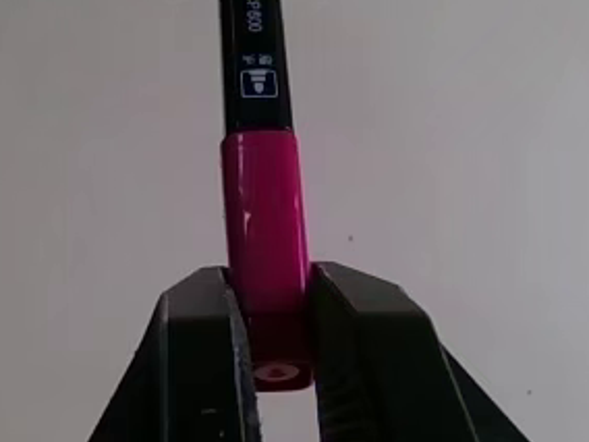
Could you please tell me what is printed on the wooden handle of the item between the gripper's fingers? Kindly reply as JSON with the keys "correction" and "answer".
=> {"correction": "The held item has no wooden handle; it looks like a marker pen with a smooth, glossy body.", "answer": null}
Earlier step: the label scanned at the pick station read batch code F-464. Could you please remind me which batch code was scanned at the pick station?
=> The batch code scanned at the pick station was F-464.
The surface at (187, 304) and the surface at (285, 135): which one is nearer to the camera?
=> the surface at (187, 304)
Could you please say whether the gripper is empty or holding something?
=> Holding something.
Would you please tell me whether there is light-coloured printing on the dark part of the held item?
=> Yes, there is.
